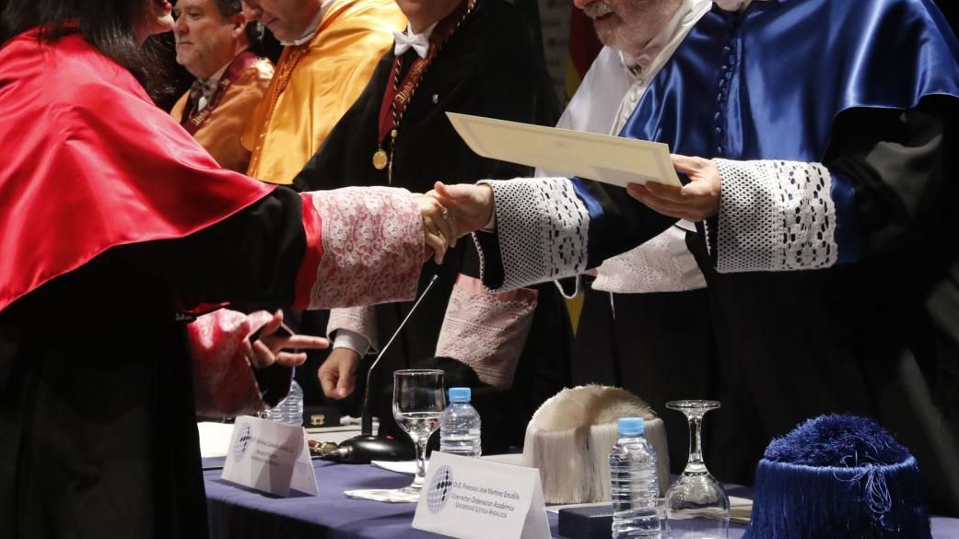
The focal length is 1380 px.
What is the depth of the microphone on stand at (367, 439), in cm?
270.9
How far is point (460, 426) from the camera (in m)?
2.402
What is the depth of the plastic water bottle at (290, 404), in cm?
314.8
